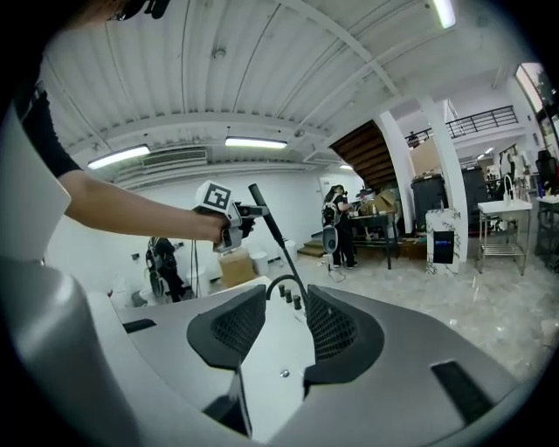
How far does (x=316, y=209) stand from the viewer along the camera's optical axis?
4471mm

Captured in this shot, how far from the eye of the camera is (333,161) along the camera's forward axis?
397.9cm

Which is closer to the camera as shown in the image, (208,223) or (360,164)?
(208,223)

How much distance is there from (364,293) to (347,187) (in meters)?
5.001

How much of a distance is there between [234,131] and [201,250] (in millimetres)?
2592

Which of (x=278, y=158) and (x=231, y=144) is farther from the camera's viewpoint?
(x=278, y=158)

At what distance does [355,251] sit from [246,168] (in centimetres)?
312.8

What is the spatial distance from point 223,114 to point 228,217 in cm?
220.6

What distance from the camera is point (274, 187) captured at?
373.3 cm

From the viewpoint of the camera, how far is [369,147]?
2693 mm

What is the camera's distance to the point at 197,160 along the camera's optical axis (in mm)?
2209

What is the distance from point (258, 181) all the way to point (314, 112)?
7.370 ft

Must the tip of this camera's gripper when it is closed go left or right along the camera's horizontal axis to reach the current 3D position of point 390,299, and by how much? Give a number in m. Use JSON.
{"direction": "right", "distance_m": 1.164}

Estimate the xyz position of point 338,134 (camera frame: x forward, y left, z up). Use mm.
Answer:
(2434, -1101, 1926)

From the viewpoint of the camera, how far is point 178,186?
248.1 cm

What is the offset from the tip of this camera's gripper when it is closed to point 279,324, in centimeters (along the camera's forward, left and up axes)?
(53.9, 4.1, -52.5)

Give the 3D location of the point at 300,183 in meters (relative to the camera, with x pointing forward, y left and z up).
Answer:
(4.195, -0.413, 1.284)

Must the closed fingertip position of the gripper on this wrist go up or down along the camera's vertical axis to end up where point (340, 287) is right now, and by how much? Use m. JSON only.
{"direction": "down", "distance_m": 0.871}

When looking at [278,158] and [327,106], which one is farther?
[278,158]

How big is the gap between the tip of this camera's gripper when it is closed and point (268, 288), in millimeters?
543

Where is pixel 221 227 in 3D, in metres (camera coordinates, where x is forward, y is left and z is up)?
(0.285, 0.151, -0.010)

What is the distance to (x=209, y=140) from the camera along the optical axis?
203.4 cm

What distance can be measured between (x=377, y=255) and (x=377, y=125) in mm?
2795

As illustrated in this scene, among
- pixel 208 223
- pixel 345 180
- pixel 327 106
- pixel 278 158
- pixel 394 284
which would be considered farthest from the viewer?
pixel 345 180

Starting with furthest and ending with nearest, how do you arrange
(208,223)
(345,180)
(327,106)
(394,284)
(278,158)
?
(345,180), (278,158), (327,106), (394,284), (208,223)

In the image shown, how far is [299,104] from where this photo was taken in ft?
5.665

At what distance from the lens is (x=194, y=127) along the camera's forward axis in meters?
1.620
